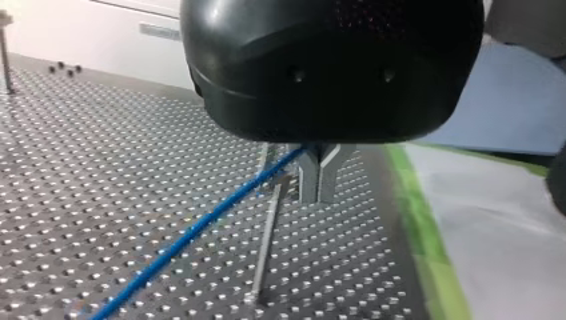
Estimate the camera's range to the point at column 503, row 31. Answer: About 1163 millimeters.
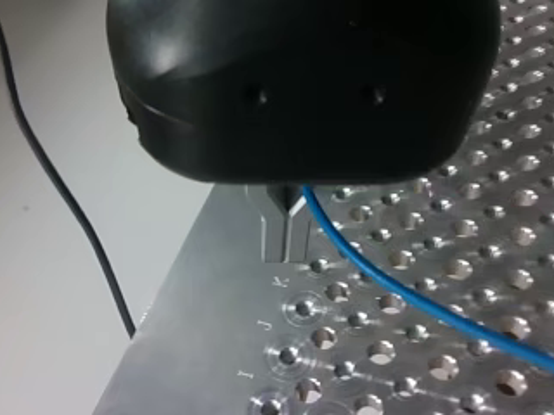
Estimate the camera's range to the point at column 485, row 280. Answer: About 195 millimeters.
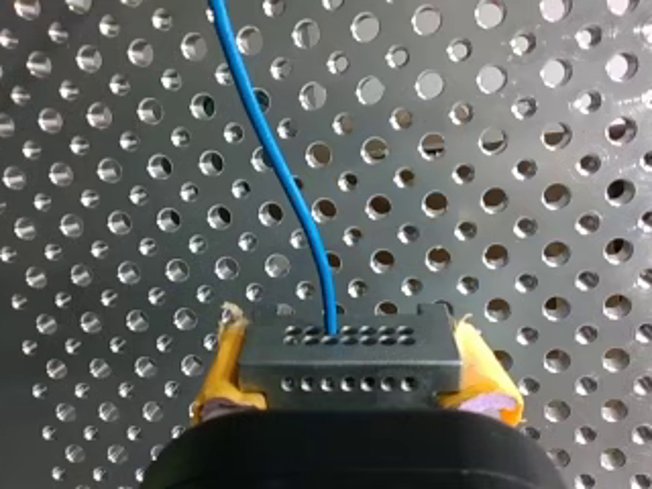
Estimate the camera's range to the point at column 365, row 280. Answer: About 227 millimeters.
